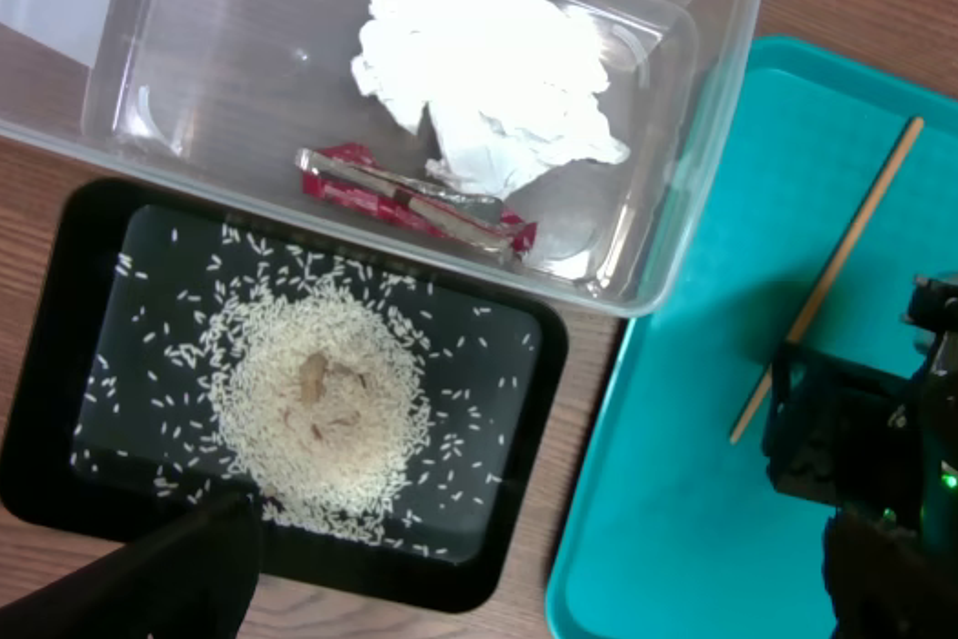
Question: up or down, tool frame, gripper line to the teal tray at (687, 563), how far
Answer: 24.6 cm down.

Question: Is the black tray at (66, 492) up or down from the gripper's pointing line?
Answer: Down.

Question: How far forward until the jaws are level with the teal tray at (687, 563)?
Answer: 21.1 cm.

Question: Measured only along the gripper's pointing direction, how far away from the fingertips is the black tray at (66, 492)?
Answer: 19.0 cm.

